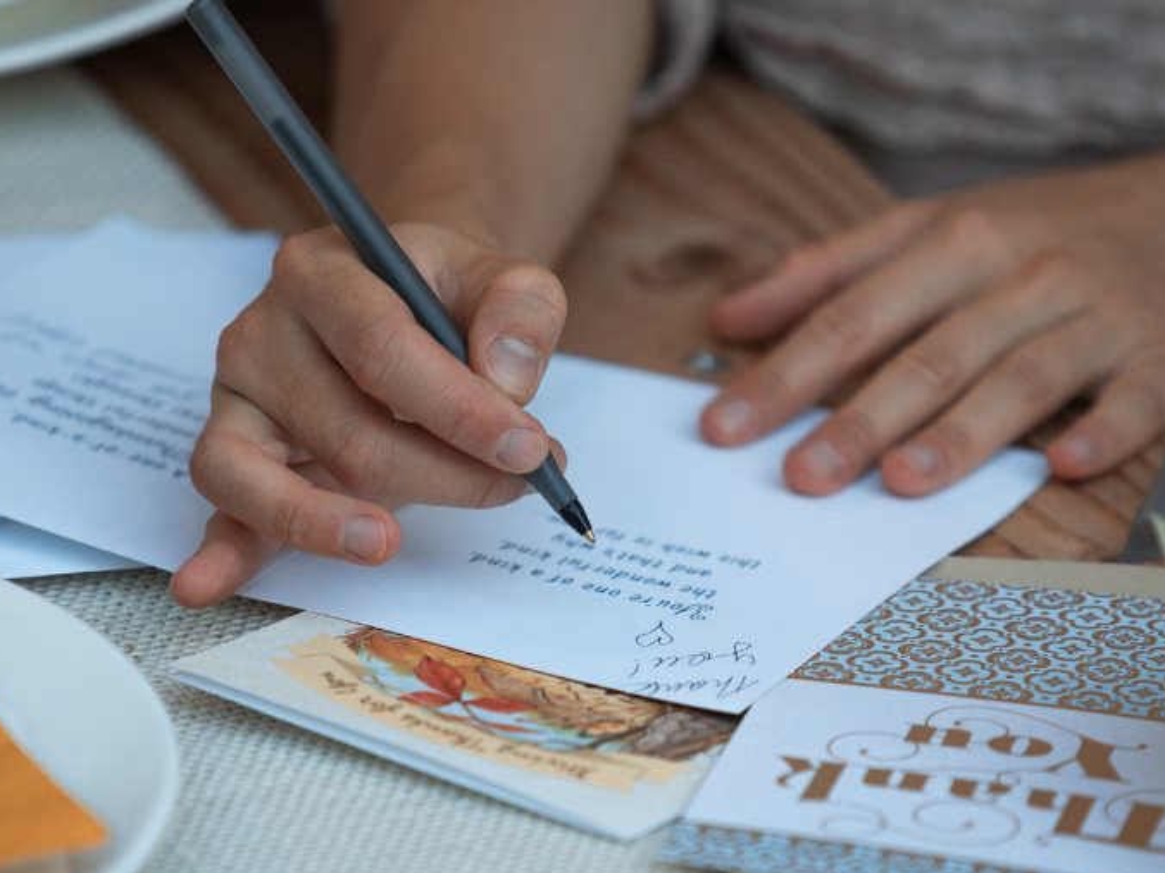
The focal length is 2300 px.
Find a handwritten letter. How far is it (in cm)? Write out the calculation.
Pixel: (660, 551)
Opposite edges: (250, 589), (1038, 481)
Apparent size = sqrt((1038 - 250)^2 + (589 - 481)^2) = 795 px
True size ≈ 19.2 cm
Depth = focal length * true size / apparent size = 2300 * 19.2 / 795 = 55.5 cm
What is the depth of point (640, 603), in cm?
53.7
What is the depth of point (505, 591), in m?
0.542
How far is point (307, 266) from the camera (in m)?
0.536
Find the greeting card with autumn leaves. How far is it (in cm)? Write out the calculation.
Pixel: (474, 718)
Opposite edges: (185, 660), (698, 777)
Apparent size = sqrt((698 - 185)^2 + (777 - 660)^2) = 526 px
True size ≈ 11.2 cm
Depth = focal length * true size / apparent size = 2300 * 11.2 / 526 = 49.0 cm
